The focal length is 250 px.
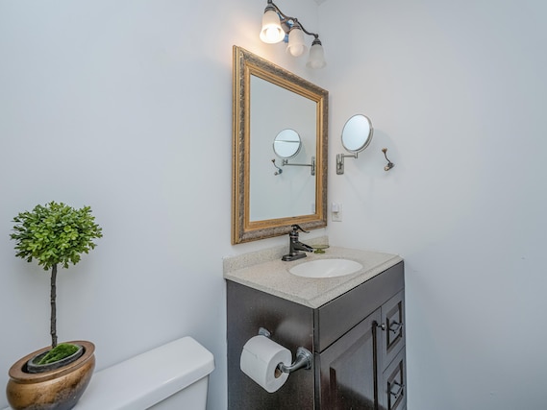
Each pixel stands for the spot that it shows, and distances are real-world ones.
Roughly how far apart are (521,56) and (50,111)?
1.77m

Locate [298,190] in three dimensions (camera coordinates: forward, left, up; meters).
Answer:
(1.52, -0.15, 0.09)

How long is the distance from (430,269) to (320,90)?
1.21 meters

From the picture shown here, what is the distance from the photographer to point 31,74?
687mm

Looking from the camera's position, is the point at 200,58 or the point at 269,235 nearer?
the point at 200,58

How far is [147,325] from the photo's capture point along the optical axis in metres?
0.89

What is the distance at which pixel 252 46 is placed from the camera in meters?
1.25

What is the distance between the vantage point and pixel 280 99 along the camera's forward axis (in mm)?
1383

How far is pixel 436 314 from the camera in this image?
130cm

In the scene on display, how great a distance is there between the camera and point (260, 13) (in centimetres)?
129

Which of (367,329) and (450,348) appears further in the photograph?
(450,348)

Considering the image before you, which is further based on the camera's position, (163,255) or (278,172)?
(278,172)

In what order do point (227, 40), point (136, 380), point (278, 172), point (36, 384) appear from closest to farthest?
1. point (36, 384)
2. point (136, 380)
3. point (227, 40)
4. point (278, 172)

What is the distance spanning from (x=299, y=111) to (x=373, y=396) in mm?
1463

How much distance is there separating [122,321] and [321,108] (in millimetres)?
1509

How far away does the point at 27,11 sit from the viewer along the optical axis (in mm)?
683

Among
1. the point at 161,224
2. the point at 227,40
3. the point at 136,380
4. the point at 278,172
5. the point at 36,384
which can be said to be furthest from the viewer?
the point at 278,172

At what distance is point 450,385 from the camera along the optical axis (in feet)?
4.17

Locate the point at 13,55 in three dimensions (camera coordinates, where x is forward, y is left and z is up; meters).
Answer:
(0.67, 0.68, 0.39)

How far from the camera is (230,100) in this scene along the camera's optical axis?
1.16 m

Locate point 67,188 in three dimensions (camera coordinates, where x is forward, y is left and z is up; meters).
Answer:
(0.75, 0.60, 0.05)

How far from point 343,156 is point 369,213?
397mm

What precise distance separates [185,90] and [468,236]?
4.73 ft
